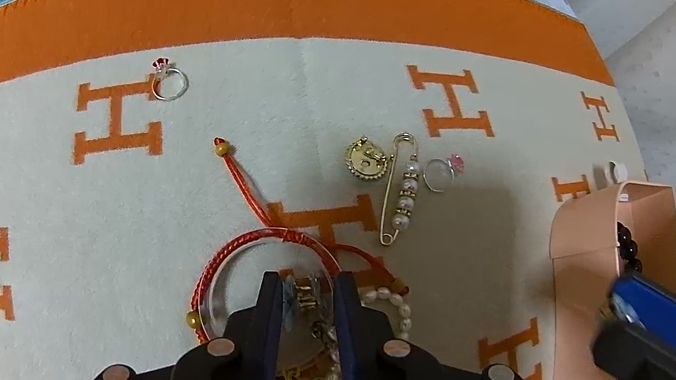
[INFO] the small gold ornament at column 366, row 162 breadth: 2.0 centimeters.
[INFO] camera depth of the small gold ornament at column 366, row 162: 15.3 centimeters.
